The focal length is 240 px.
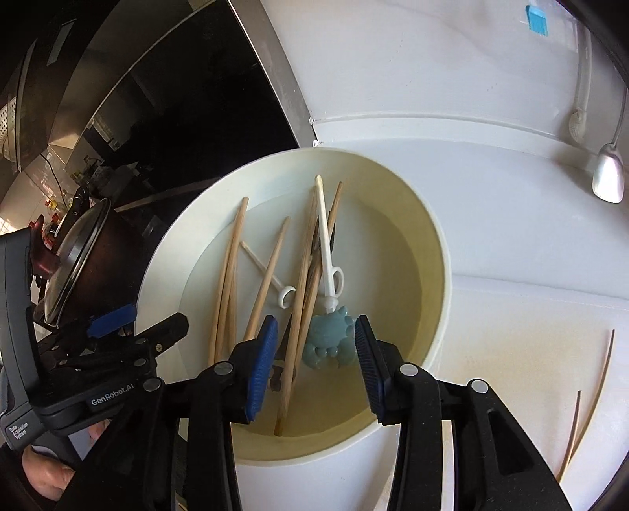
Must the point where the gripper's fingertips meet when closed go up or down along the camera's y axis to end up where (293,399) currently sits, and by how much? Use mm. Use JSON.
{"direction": "down", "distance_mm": 68}

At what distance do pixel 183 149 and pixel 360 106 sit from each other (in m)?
0.320

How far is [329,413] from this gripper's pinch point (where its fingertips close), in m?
0.080

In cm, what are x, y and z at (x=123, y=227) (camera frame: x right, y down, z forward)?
(-24.7, -5.3, 23.5)

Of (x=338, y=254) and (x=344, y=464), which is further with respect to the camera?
(x=338, y=254)

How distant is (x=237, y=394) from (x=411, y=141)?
0.386m

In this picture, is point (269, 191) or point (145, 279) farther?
point (269, 191)

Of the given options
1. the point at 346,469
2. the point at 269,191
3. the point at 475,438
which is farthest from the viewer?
the point at 269,191

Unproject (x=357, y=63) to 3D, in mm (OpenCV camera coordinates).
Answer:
(59, -289, 246)

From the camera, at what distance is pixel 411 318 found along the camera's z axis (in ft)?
0.587

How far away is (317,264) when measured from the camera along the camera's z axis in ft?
0.662

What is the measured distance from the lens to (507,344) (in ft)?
0.486

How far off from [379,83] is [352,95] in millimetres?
48

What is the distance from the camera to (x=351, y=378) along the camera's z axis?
0.170 meters

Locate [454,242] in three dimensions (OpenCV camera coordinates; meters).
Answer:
(0.141, -0.026, 0.217)

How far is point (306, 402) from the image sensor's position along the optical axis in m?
0.169

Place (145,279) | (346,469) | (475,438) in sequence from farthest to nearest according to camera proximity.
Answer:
(145,279) > (346,469) > (475,438)

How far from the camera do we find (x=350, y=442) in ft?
0.333

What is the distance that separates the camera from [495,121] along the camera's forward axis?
243 millimetres

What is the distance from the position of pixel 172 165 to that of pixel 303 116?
290 mm

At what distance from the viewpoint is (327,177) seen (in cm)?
24.6

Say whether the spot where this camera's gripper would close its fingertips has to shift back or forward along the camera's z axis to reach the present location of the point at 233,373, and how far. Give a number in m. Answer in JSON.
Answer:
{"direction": "back", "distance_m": 0.053}

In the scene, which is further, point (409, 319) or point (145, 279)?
point (145, 279)

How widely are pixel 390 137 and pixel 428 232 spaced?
257 millimetres

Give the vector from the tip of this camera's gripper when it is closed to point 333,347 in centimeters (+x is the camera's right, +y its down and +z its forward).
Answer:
(1.2, 2.3, 4.4)

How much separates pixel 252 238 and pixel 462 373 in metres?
0.254

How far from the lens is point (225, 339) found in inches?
8.63
